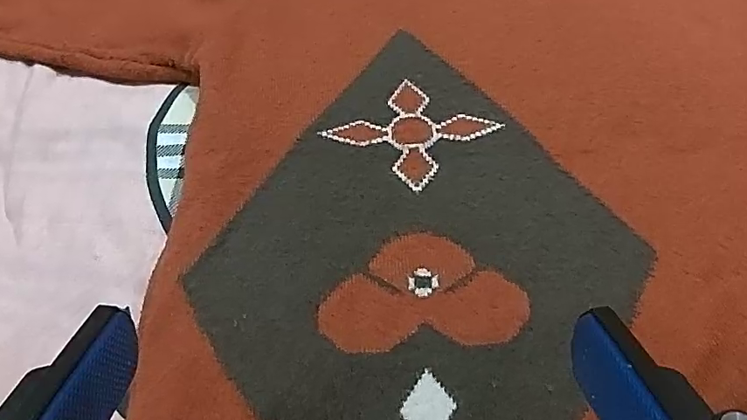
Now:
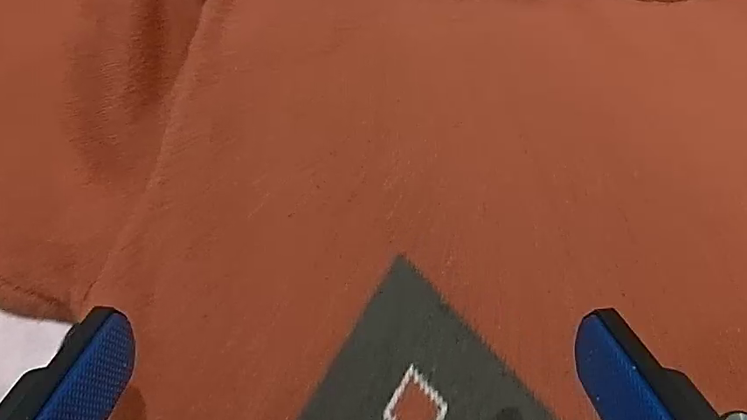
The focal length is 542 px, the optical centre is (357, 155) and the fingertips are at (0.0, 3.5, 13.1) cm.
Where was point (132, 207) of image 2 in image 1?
[228, 14]
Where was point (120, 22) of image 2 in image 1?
out of view
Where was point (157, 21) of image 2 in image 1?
out of view
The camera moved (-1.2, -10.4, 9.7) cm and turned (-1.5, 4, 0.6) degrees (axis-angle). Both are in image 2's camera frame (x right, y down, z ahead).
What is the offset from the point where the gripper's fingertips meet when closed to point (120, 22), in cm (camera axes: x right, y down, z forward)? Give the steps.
In image 1: out of view, so can't triangulate
Depth by eye ≈ 21.6 cm
Right of the camera ≈ -10.4 cm
Down from the camera ≈ -5.8 cm
Offset = (right, down, depth) - fingertips = (-10.4, -5.8, 21.6) - (0.0, 3.5, 13.1) = (-10.4, -9.3, 8.5) cm
Between the fingers? no
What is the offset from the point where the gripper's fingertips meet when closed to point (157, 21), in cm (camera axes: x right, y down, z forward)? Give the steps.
In image 1: out of view, so can't triangulate
Depth by eye ≈ 22.3 cm
Right of the camera ≈ -8.9 cm
Down from the camera ≈ -5.9 cm
Offset = (right, down, depth) - fingertips = (-8.9, -5.9, 22.3) - (0.0, 3.5, 13.1) = (-8.9, -9.4, 9.2) cm
Between the fingers? no
